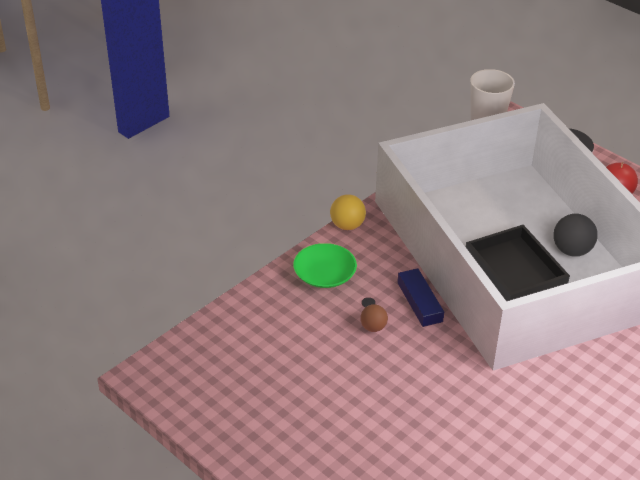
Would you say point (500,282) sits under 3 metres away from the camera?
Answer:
yes
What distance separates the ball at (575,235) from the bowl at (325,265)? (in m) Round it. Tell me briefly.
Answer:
The estimated distance from the bowl at (325,265) to the ball at (575,235) is 0.4 metres.
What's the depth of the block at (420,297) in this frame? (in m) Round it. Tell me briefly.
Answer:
From where the picture was taken, the block at (420,297) is about 1.7 metres away.
